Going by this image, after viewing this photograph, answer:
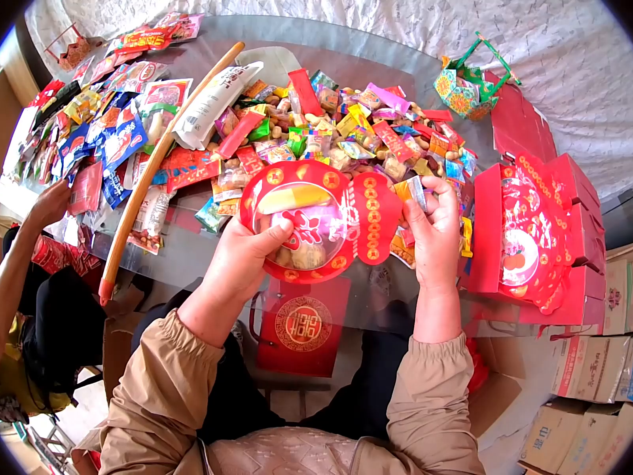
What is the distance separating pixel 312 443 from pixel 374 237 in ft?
1.033

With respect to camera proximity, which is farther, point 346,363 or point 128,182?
point 346,363

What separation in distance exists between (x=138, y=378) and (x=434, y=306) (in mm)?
389

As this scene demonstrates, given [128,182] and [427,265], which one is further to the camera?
[128,182]

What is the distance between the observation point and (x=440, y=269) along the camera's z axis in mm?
264

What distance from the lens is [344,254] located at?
0.986ft

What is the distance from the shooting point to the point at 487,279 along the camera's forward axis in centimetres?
35.1

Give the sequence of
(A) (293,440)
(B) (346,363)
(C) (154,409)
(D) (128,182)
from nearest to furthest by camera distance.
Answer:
(C) (154,409), (A) (293,440), (D) (128,182), (B) (346,363)

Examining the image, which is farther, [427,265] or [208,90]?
[208,90]

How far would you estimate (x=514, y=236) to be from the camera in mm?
370

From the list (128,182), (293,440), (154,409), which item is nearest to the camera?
(154,409)

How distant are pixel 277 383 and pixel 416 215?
75.6cm

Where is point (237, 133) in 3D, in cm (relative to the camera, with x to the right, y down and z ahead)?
(-13.2, -17.5, 37.0)

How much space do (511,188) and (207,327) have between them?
1.942 ft

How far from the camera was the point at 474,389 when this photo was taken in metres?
0.628

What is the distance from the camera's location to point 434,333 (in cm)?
27.8

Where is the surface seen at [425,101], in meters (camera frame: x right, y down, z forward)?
(0.408, -0.513, 0.749)

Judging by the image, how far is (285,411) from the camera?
27.67 inches

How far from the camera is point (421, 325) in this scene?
0.302m

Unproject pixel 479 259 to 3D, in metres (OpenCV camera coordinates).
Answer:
(0.315, 0.040, 0.396)

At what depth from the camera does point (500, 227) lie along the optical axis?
13.86 inches

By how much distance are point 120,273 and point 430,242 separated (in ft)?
3.848

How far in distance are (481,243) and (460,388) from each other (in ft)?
0.912
